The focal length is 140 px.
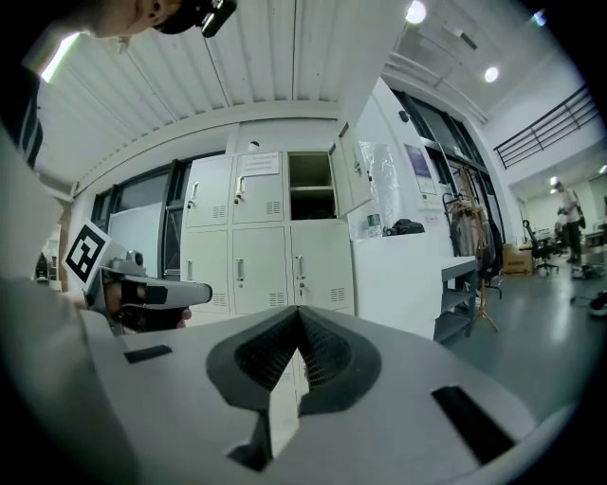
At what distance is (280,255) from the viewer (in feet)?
2.205

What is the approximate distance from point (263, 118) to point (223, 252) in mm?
1528

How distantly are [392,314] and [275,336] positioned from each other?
77.6 centimetres

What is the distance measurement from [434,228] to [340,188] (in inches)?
53.05

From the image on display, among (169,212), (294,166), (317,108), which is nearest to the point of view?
(294,166)

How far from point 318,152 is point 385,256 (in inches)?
26.95

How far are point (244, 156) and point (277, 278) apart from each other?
71.2 centimetres

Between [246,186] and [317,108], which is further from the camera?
[317,108]

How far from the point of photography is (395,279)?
61.9cm

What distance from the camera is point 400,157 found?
1.291m

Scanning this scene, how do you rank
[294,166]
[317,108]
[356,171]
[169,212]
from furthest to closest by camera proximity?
[169,212]
[317,108]
[294,166]
[356,171]

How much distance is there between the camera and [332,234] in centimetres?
69.6

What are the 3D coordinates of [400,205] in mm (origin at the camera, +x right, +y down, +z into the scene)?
(616, -211, 779)

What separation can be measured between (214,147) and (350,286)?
206.3cm

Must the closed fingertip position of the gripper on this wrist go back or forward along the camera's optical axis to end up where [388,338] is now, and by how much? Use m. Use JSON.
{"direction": "back", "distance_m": 0.052}

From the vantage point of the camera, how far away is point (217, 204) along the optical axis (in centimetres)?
69.5

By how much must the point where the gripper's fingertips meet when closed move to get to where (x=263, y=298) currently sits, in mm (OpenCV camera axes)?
(-176, 232, 533)

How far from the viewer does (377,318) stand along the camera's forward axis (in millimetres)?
610

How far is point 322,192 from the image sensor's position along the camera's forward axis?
32.77 inches

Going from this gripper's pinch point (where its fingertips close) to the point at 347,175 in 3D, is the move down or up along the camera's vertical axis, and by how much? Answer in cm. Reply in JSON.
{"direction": "up", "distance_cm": 34.3}

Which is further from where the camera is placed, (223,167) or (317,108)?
(317,108)

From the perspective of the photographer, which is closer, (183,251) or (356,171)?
(356,171)

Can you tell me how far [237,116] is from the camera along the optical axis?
120.5 cm

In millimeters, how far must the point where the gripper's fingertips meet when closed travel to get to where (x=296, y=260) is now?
563

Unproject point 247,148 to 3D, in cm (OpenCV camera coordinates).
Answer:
(-55.4, -92.2, 126.4)

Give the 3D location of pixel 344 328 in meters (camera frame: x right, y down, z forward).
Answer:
(0.023, 0.049, 0.069)

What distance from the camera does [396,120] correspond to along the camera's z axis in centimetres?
139.3
